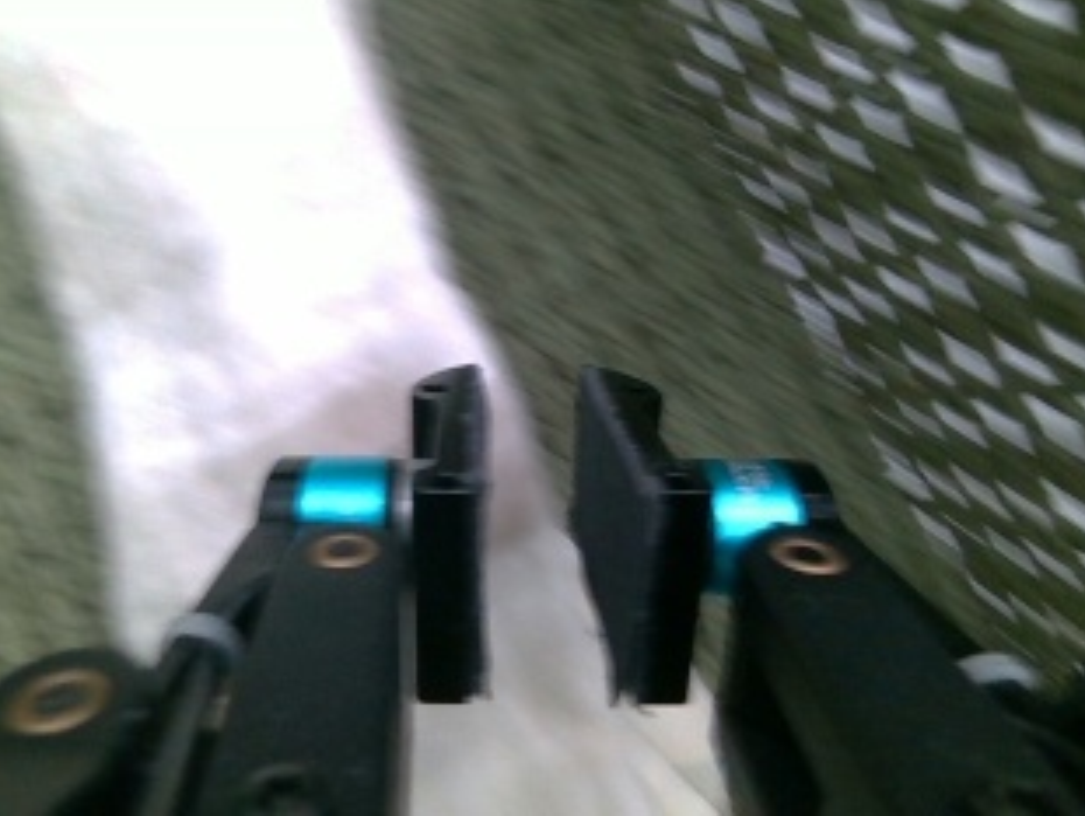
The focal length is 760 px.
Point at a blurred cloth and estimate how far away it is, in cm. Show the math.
Position in the image: (239, 274)
Edges: (100, 503), (475, 322)
Span in pixels = sqrt((475 - 100)^2 + (503 - 322)^2) = 416 px
Real span: about 8.2 cm
Distance from the camera = focal length * real span / span in pixels = 760 * 8.2 / 416 = 15.0 cm
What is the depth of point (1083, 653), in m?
0.131
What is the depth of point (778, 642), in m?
0.061
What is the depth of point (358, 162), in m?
0.156
